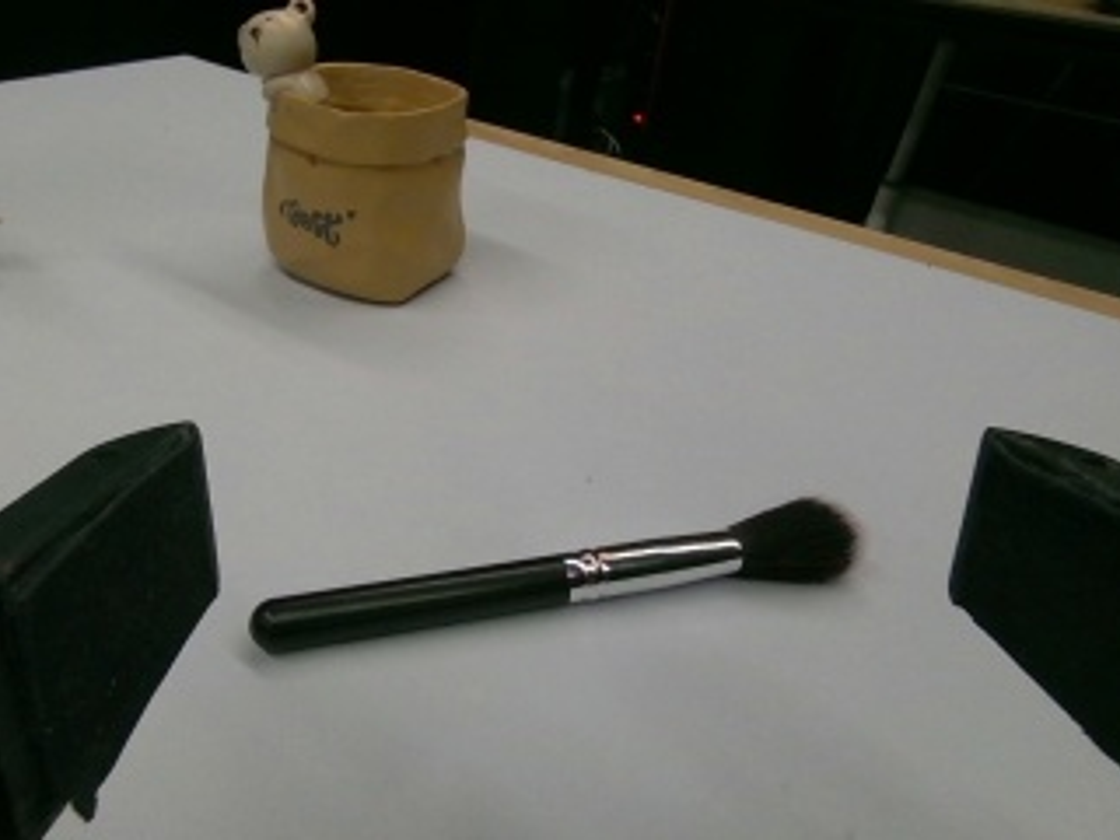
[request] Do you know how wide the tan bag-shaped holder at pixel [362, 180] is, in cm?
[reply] 7.8 cm
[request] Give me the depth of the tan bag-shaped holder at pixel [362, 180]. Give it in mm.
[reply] 281 mm
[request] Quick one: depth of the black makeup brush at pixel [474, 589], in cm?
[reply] 17.9 cm
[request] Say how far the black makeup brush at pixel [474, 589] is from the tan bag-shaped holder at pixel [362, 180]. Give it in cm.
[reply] 17.0 cm
